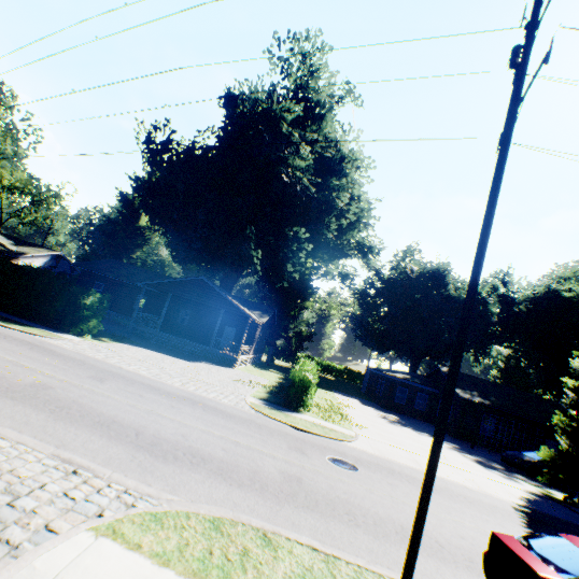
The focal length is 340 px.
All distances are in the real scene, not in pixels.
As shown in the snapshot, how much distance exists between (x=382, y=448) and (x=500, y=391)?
882 inches

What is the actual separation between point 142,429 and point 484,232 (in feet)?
31.4

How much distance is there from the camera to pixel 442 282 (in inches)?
2074

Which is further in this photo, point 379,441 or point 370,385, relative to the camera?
point 370,385

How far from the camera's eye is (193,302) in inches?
1384

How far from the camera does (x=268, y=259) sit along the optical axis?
123 ft

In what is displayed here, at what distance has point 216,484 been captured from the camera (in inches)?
305

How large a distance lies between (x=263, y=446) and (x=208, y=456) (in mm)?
2781

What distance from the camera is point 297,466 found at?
1062 centimetres

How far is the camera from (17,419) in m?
7.78

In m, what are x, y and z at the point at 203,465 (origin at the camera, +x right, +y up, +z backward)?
(-2.13, -4.35, -8.53)

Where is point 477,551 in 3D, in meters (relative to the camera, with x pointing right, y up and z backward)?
(4.65, -6.49, -8.71)

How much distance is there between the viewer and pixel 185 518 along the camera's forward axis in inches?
236

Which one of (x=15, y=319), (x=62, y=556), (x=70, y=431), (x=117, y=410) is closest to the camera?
(x=62, y=556)

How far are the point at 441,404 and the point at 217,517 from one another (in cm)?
450

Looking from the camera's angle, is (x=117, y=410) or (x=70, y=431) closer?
(x=70, y=431)

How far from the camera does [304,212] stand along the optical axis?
41.4 m

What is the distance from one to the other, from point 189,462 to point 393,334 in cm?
5118

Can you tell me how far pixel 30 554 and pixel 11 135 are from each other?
316 feet

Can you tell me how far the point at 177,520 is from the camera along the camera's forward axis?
5860 mm

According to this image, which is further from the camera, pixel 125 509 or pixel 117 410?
pixel 117 410

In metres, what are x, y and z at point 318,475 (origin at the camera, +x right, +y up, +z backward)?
(0.85, -5.58, -10.44)

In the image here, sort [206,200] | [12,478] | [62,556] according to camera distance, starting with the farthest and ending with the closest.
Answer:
[206,200]
[12,478]
[62,556]
